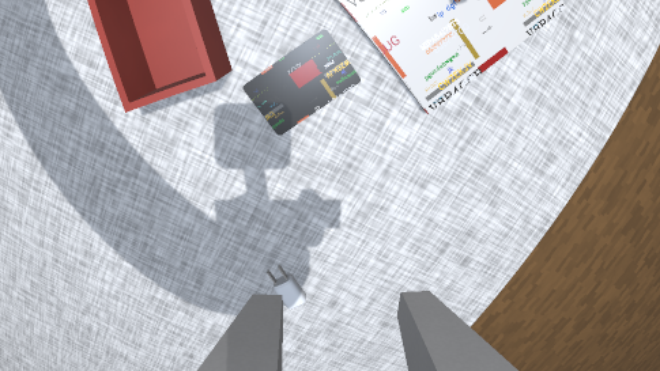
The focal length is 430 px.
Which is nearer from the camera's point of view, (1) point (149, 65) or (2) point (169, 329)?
(1) point (149, 65)

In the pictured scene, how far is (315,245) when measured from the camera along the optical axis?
408 millimetres

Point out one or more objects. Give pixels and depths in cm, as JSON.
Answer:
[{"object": "card", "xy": [302, 82], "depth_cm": 34.8}, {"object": "bin", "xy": [157, 25], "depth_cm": 32.0}, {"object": "charger", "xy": [287, 288], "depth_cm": 40.5}]

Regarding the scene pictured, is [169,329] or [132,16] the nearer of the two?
[132,16]

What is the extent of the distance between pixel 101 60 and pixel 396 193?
0.296m

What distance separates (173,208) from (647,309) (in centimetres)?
205.3

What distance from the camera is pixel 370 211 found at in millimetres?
396

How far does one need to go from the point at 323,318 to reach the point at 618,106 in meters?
0.384

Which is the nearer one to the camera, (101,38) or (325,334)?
(101,38)

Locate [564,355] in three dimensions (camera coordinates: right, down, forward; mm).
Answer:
(1047, 742, 1595)

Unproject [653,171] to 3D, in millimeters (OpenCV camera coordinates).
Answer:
(1206, -56, 1272)

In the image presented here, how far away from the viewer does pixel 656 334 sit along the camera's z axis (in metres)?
1.614

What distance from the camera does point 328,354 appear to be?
1.526 ft

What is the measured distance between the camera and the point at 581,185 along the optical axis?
4.200 feet

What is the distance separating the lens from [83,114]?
13.72 inches

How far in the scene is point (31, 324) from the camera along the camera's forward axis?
0.446 meters

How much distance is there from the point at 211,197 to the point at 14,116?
0.227m

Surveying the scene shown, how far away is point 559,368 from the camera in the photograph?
1.630m
